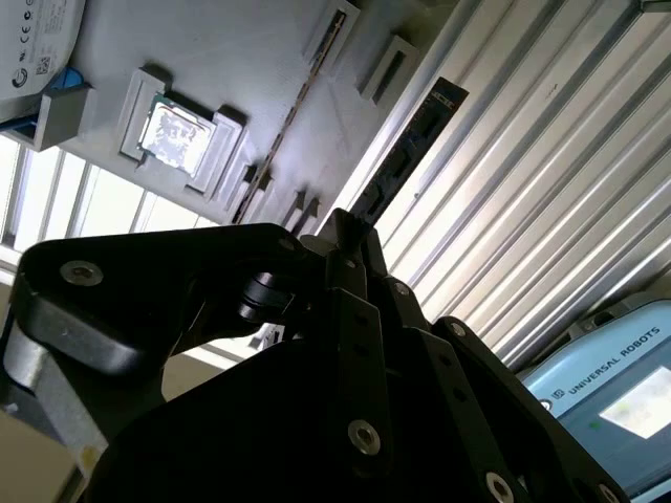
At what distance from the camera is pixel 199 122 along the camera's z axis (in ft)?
0.78

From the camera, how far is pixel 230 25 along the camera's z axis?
0.22 meters

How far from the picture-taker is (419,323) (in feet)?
0.36

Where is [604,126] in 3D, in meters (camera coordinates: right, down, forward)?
(0.169, -0.078, 0.257)

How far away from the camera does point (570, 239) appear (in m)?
0.30

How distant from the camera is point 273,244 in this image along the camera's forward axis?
0.11m

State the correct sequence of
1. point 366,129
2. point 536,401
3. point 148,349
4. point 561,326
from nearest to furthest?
point 148,349 → point 536,401 → point 366,129 → point 561,326

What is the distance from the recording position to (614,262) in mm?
307

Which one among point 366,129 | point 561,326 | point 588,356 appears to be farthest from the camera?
point 561,326

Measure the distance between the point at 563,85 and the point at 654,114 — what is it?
0.06 m

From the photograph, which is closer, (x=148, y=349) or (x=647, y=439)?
(x=148, y=349)

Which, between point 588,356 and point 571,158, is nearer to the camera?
point 571,158

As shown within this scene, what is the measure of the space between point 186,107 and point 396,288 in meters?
0.18

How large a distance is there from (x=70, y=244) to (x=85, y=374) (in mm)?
26

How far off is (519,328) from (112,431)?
0.34 metres

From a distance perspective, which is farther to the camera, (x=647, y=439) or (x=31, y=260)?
(x=647, y=439)

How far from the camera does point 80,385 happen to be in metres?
0.07

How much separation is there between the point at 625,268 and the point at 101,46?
0.38m

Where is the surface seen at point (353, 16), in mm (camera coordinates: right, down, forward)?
(10, -118, 206)

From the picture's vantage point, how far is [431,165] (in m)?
0.27

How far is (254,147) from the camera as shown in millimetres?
255

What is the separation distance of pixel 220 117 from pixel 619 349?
0.32 m

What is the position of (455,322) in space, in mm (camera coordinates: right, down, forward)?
(35, 21, 120)
